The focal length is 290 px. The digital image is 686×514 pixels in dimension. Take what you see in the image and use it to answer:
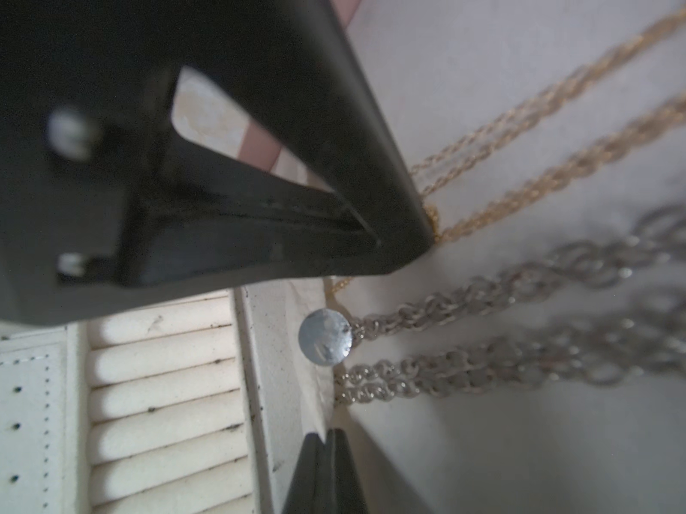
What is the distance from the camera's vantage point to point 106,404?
154 mm

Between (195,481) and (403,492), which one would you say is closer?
(403,492)

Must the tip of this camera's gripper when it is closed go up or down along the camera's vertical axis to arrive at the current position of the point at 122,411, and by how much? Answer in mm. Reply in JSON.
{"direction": "down", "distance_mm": 30}

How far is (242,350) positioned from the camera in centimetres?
17.0

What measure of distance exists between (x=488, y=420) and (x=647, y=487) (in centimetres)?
2.5

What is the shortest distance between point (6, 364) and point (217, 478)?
0.447 ft

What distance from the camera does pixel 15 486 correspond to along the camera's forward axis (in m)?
0.13

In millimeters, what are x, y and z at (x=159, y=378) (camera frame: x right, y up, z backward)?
(-114, -70, -165)

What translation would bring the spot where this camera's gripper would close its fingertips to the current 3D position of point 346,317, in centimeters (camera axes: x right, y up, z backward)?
(0.9, 3.6, -0.8)

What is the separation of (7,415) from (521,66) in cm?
26.4

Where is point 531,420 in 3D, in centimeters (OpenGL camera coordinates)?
(4.0, -3.3, -6.4)

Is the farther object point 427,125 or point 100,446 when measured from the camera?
point 100,446

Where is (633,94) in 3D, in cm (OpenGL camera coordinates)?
(5.1, 2.7, -5.7)

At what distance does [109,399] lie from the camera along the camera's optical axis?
0.507 ft

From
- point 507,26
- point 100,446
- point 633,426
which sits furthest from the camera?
point 100,446

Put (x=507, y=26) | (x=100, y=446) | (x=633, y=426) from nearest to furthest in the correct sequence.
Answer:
(x=633, y=426) → (x=507, y=26) → (x=100, y=446)

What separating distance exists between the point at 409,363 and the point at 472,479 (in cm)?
2.9

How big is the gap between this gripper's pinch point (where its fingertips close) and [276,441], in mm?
37

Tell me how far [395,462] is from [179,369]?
0.486 ft

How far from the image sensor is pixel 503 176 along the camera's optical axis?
72 mm

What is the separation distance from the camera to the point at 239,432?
169 millimetres

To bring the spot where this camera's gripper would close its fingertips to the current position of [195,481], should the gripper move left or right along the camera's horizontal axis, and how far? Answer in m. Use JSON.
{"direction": "left", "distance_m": 0.079}

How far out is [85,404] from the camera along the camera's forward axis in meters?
0.15

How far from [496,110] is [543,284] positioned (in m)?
0.04

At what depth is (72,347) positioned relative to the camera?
154 millimetres

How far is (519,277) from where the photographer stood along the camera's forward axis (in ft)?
0.22

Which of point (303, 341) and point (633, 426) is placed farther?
point (303, 341)
